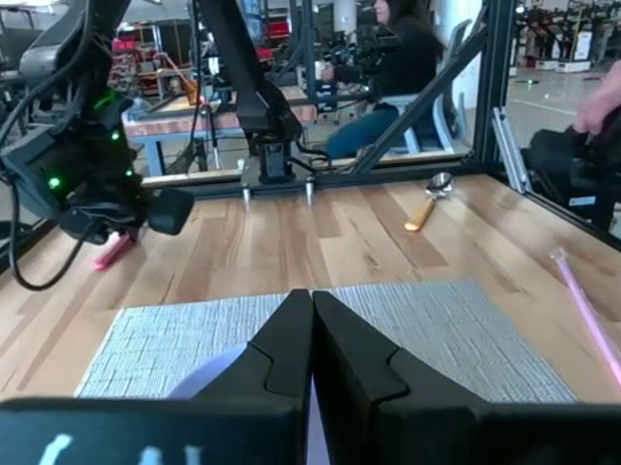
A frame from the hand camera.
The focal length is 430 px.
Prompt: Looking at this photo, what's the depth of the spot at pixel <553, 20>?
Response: Maybe 371.9 centimetres.

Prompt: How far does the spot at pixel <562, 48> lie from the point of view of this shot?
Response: Roughly 376.9 centimetres from the viewpoint.

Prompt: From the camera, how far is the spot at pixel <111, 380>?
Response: Close to 32.0 centimetres.

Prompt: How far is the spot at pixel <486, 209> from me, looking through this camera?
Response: I'd estimate 56.1 centimetres.

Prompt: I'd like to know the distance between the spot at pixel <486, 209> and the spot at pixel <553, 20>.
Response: About 400.5 centimetres apart.

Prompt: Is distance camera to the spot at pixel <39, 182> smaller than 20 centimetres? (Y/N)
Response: N

